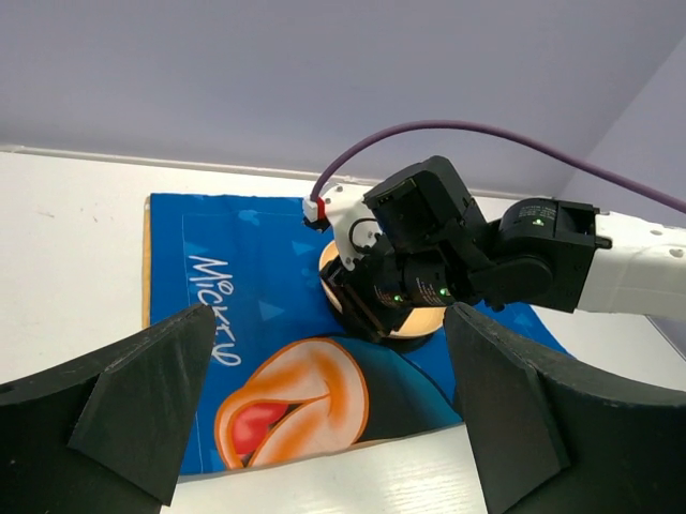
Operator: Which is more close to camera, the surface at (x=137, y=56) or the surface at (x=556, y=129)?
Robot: the surface at (x=137, y=56)
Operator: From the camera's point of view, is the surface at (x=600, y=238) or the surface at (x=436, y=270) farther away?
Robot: the surface at (x=436, y=270)
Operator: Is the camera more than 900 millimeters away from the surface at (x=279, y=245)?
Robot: no
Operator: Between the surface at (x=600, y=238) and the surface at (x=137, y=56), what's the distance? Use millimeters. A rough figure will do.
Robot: roughly 615 millimeters
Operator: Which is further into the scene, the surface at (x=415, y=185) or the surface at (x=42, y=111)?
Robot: the surface at (x=42, y=111)
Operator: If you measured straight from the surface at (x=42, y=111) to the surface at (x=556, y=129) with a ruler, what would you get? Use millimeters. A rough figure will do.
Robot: roughly 928 millimeters
